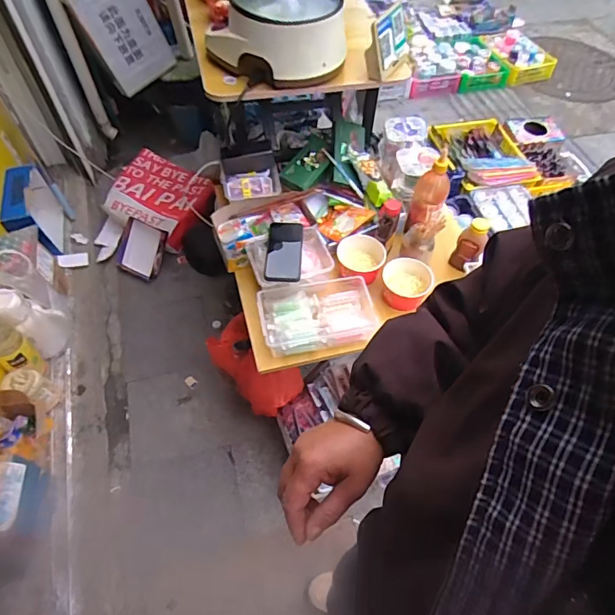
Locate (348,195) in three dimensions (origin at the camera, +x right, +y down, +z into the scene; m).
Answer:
(0.106, -0.279, 1.160)

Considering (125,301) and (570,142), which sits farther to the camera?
(570,142)

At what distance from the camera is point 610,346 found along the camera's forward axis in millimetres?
152

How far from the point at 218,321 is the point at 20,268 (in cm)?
59.3

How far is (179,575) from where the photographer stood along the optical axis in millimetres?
1109

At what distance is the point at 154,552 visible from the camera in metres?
1.132

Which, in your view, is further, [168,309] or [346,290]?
[168,309]

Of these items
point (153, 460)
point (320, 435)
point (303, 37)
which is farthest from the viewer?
point (153, 460)

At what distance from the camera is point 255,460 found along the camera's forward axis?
50.96 inches

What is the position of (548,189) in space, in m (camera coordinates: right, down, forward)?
(1.022, -0.485, 1.908)

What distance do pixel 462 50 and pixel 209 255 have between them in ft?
6.158

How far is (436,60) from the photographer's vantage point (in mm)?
2445

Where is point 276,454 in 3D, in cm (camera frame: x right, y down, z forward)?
(-9.2, 45.4, 130.1)

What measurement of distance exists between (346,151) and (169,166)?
93.2 centimetres

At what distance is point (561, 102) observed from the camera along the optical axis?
91.84 inches

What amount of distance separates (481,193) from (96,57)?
1566mm

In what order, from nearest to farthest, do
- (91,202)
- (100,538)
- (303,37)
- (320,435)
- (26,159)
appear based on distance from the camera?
(320,435) → (303,37) → (100,538) → (26,159) → (91,202)

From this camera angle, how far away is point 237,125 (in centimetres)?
145.5

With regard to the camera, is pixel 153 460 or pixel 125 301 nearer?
pixel 153 460

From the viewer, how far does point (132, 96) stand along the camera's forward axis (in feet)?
6.235

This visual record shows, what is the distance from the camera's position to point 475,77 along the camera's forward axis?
2371 mm

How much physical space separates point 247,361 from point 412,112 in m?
1.781

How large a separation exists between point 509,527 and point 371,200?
3.283ft
